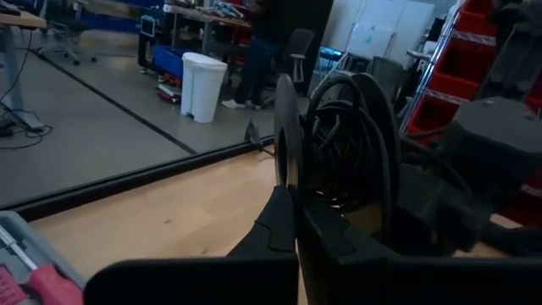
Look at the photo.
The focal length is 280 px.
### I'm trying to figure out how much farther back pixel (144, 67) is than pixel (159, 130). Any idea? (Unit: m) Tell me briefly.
My estimate is 1.42 m.

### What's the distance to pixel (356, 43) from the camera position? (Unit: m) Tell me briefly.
It's about 4.66 m away.

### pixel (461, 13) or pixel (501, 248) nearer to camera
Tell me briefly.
Pixel (501, 248), I think.

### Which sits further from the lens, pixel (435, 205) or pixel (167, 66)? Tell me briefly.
It's pixel (167, 66).

